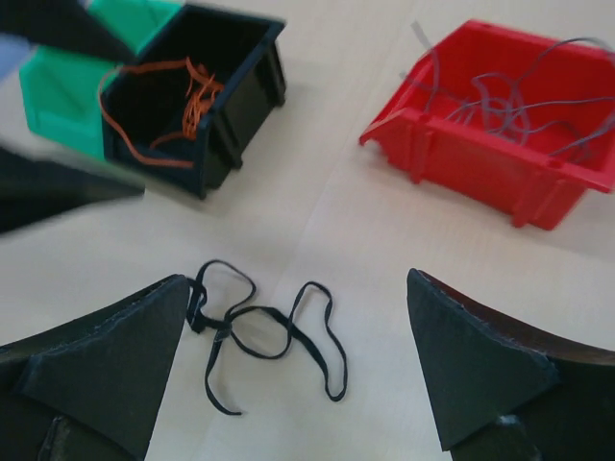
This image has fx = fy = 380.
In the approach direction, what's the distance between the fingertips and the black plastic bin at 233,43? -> 323 mm
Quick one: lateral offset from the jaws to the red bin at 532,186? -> 158 mm right
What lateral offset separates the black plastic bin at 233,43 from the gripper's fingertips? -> 72 mm left
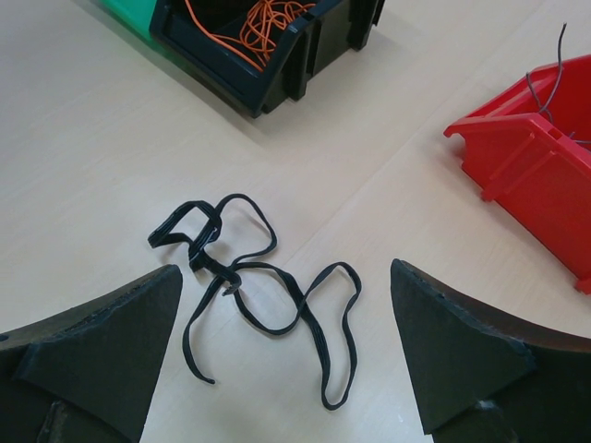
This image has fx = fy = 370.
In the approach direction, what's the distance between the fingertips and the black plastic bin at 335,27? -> 215 mm
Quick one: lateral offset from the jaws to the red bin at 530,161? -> 153 mm right
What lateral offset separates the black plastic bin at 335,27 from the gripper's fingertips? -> 36 mm right
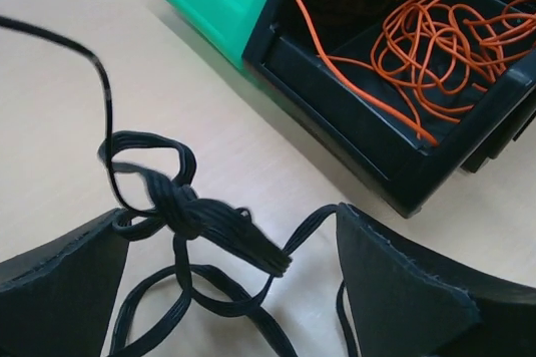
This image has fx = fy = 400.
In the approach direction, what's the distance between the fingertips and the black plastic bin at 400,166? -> 20 mm
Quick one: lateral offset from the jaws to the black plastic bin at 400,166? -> 67 mm right
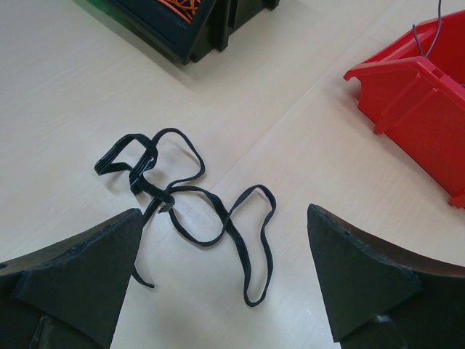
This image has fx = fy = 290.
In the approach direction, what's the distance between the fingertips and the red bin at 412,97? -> 104 mm
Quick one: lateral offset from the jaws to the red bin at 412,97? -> 142 mm right
